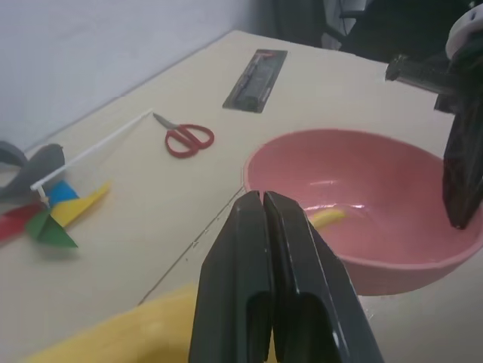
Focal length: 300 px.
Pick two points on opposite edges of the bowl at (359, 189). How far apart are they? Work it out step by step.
Real size ≈ 13.8 cm
Endpoints: (297, 132), (449, 272)
Apparent size = √((449 − 297)² + (272 − 132)²) = 207 px
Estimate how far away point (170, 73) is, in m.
0.743
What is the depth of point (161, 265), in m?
0.364
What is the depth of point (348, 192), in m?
0.241
